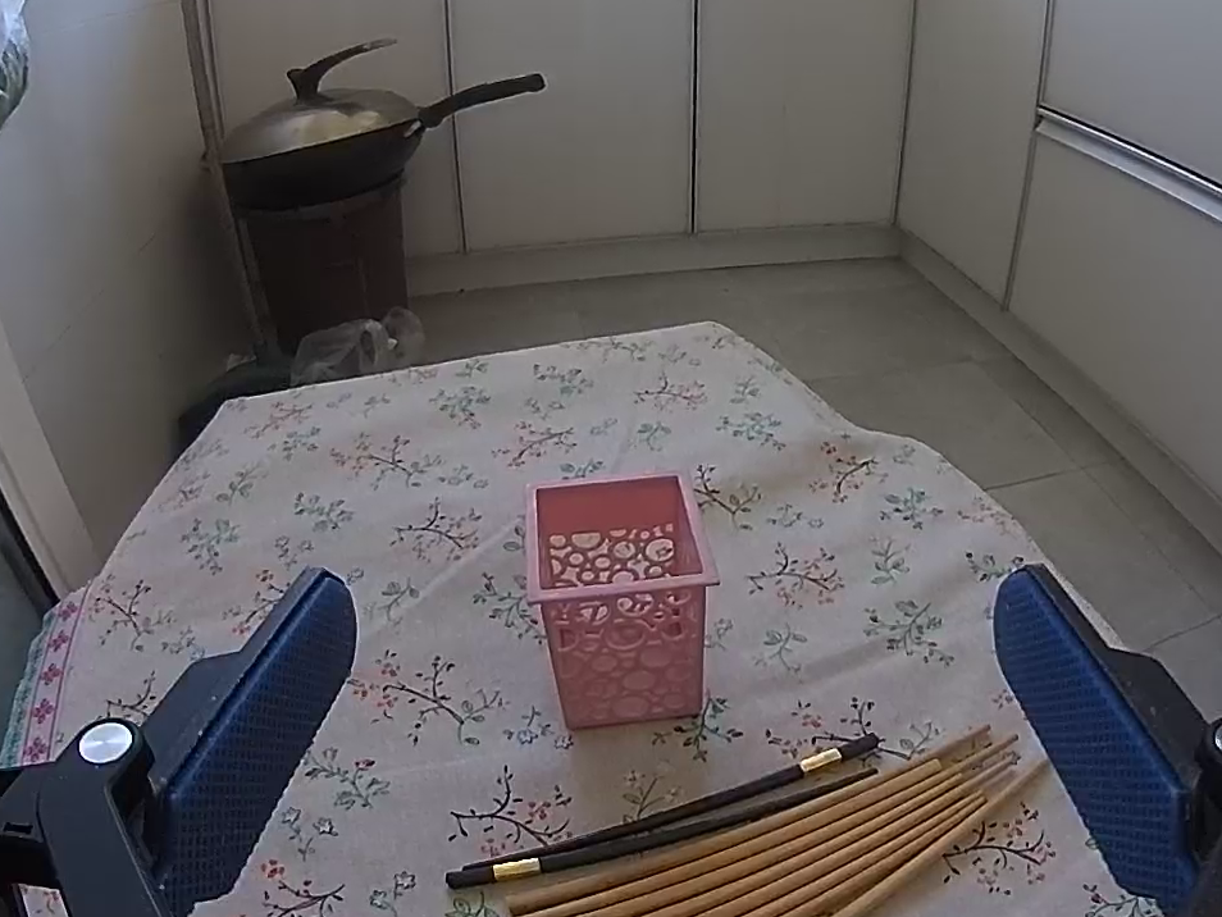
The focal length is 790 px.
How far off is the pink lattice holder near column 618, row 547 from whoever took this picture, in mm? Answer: 369
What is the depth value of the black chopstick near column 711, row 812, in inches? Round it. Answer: 12
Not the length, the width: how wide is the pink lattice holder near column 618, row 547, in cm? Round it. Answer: 7
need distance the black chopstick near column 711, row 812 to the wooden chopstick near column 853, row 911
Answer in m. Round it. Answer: 0.08
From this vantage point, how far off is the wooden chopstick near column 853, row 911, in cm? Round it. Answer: 26
